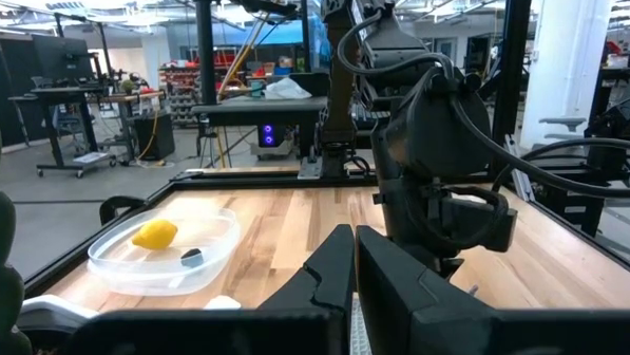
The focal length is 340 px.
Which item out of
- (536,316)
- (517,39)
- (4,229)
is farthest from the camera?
(517,39)

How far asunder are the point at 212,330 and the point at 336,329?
13mm

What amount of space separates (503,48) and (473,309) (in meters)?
0.735

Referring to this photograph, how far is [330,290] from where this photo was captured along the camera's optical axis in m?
0.065

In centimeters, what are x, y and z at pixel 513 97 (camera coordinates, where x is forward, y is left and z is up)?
(68.0, -40.2, 16.2)

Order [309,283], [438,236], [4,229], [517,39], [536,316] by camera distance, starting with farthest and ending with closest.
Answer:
1. [517,39]
2. [438,236]
3. [4,229]
4. [309,283]
5. [536,316]

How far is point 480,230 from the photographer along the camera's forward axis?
25.0 centimetres

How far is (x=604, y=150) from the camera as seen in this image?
705mm

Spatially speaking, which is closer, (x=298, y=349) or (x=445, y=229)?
(x=298, y=349)

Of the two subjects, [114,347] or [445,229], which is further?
[445,229]

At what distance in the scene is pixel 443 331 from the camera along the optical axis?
45mm

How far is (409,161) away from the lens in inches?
9.39

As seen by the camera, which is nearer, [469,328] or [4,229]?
[469,328]

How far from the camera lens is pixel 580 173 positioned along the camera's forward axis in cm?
74.3

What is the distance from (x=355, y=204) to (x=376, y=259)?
21.63 inches

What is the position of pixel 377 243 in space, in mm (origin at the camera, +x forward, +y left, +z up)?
(89, -16, -17)

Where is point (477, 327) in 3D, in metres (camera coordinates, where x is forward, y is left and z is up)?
(0.037, -0.018, -0.016)

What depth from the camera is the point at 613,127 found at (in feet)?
2.324

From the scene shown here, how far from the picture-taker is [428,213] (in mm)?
257

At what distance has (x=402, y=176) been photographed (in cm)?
26.3

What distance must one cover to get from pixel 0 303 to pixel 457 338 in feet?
0.588

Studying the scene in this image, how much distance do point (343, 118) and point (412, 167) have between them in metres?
0.465

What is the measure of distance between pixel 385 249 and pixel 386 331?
0.020m
